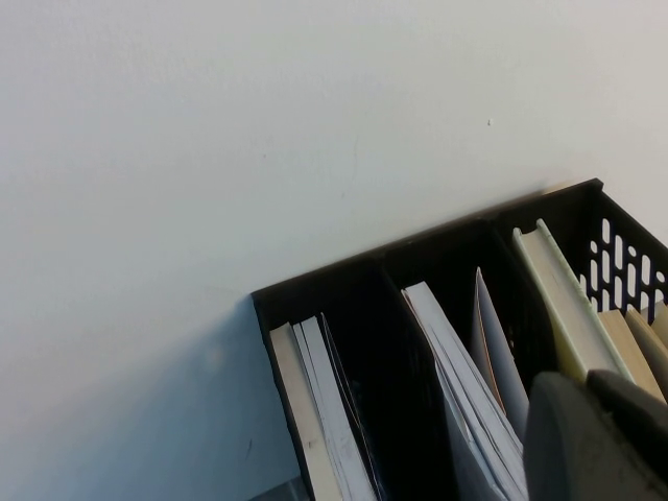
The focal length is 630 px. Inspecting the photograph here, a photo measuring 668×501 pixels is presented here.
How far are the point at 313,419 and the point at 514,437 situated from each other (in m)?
0.106

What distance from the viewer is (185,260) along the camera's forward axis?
0.340m

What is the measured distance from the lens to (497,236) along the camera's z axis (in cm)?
40.0

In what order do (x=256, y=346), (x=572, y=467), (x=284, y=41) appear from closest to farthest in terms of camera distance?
(x=572, y=467), (x=284, y=41), (x=256, y=346)

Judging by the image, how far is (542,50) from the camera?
35.0 centimetres

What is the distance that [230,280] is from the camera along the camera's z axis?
0.364 metres

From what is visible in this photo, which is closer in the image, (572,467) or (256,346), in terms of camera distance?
(572,467)

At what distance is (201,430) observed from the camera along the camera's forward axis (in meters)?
0.453

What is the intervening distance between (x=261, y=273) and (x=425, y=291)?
99 mm

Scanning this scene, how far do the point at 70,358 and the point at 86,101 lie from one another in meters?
0.156

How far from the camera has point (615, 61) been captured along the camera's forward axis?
380 mm

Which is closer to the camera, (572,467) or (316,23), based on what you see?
(572,467)

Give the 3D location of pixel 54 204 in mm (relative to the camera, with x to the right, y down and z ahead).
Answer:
(-124, -25, 287)

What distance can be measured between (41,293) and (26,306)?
1.0cm

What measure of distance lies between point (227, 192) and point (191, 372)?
5.50 inches

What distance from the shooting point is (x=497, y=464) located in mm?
309

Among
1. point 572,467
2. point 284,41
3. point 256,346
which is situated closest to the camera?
point 572,467

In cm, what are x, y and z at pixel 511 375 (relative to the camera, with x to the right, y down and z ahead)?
(9.9, 6.4, 34.5)

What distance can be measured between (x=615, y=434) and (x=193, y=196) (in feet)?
0.846

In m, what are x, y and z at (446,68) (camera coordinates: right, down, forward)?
(0.061, -0.099, 0.330)

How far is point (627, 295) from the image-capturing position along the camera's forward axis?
41.6 centimetres

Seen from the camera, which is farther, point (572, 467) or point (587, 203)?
point (587, 203)

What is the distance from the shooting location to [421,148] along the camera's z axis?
0.360m
